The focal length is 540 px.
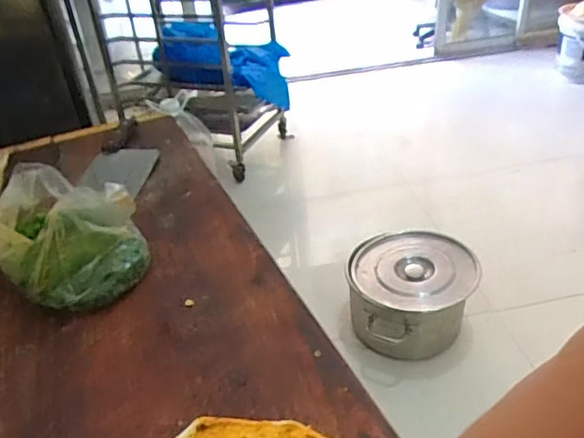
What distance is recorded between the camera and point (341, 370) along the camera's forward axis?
585 millimetres

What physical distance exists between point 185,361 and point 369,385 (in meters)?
0.967

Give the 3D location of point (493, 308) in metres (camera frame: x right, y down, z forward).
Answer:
(0.616, 0.273, 1.670)

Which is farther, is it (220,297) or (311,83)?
(311,83)

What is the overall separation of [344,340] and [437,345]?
0.288m

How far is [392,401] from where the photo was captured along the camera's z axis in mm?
1454

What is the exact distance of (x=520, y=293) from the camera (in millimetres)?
1724

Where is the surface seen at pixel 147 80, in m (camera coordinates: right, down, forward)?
(-0.544, -0.522, 2.037)

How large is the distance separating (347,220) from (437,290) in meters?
1.078

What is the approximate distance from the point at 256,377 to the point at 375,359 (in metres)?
1.021

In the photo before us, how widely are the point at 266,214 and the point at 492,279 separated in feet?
3.273

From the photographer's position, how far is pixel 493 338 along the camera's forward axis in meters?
1.590

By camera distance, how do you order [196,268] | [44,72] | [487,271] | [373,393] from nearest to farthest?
1. [196,268]
2. [373,393]
3. [44,72]
4. [487,271]

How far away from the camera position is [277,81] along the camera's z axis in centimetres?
226.3

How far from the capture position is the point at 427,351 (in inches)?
57.46

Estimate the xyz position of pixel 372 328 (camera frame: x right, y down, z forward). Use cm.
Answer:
(21.9, 29.8, 147.7)

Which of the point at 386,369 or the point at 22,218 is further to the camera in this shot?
the point at 386,369

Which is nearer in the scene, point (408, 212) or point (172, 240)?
point (172, 240)

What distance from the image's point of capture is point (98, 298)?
0.670 m

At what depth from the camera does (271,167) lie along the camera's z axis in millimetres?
2405

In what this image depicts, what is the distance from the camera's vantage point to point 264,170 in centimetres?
237.7

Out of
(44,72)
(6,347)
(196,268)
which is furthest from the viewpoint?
(44,72)

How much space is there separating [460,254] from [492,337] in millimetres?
254
